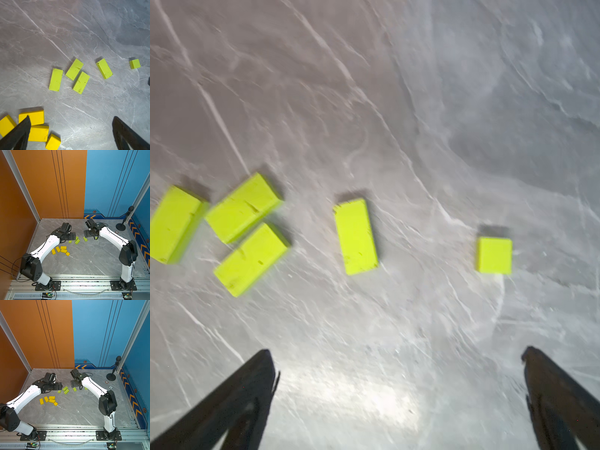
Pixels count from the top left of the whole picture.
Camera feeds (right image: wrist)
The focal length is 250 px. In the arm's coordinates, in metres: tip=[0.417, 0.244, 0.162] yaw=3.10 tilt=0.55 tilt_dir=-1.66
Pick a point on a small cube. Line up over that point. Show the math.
Small cube: pixel (494, 255)
Going straight down, the gripper lands at: (396, 291)
Error right in the picture ≈ 0.090 m
Error up in the picture ≈ 0.033 m
Picture right, in the arm's axes = (cos(yaw), sin(yaw)) = (cos(3.10), sin(3.10)) = (-0.999, 0.042)
Picture up, in the arm's axes = (-sin(yaw), cos(yaw)) = (-0.042, -0.999)
Move = error right × picture right + error up × picture up = 0.090 × (-0.999, 0.042) + 0.033 × (-0.042, -0.999) = (-0.091, -0.029) m
Target = tip + move = (0.417, 0.244) + (-0.091, -0.029) = (0.326, 0.215) m
Distance to move = √((-0.091)² + (-0.029)²) = 0.096 m
Lined up already (within 0.02 m)? 0.096 ≥ 0.02, so no
